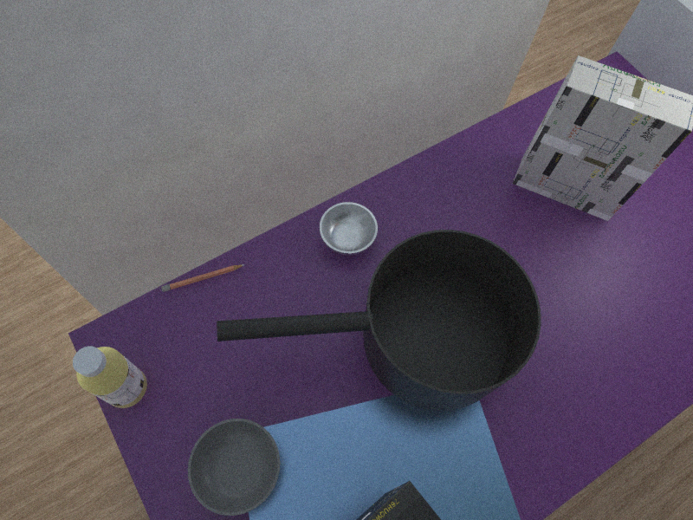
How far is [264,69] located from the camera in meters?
0.807

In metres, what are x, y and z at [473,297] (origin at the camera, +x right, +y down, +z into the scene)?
(0.174, 0.052, 0.767)

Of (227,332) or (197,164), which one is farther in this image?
(197,164)

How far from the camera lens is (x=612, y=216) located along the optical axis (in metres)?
0.837

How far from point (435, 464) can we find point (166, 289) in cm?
41.4

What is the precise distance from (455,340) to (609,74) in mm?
379

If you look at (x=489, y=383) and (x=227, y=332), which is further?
(x=489, y=383)

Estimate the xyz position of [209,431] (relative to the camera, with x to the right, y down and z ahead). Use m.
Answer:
(-0.161, 0.200, 0.654)

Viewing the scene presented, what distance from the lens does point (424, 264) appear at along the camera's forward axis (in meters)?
0.761

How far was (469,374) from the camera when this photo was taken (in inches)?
28.36

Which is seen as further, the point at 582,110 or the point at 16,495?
the point at 16,495

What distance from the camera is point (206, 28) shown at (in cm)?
69.3

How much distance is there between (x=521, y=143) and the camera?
88.9 centimetres

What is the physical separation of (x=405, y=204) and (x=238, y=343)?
315mm

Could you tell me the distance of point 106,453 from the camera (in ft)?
4.110

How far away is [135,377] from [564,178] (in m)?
0.630

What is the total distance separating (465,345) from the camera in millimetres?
737
